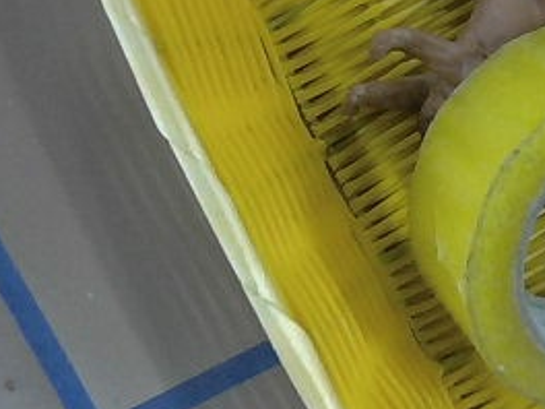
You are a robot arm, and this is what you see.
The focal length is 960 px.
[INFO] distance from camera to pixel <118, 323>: 34.7 centimeters
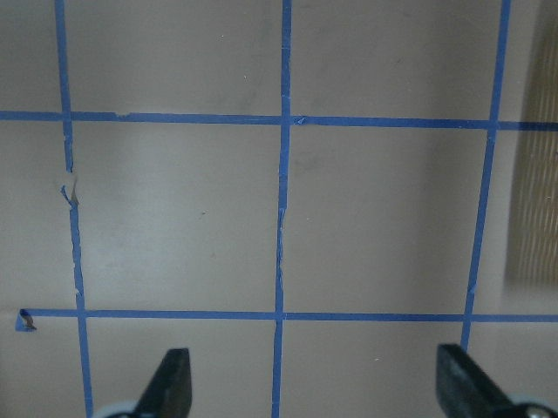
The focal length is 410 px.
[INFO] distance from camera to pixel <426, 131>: 46.4 centimeters
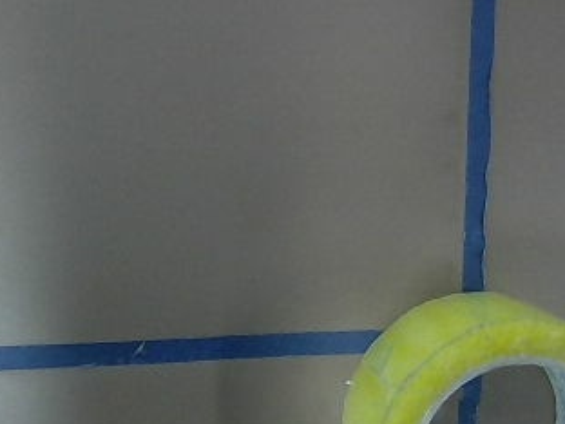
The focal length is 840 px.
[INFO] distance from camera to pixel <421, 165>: 34.9 centimeters
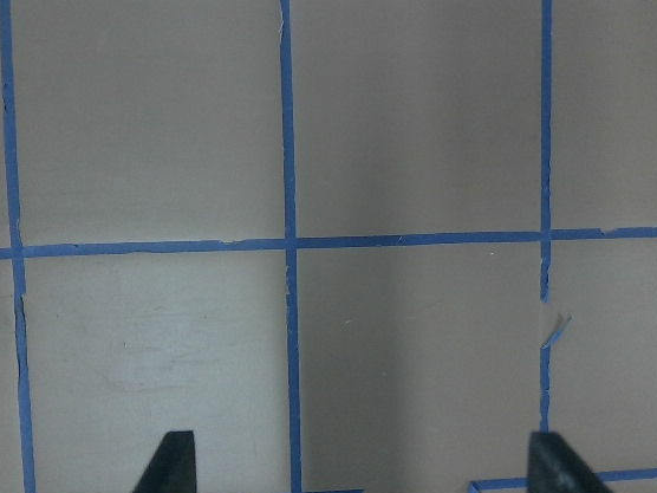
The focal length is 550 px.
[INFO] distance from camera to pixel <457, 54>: 50.3 centimeters
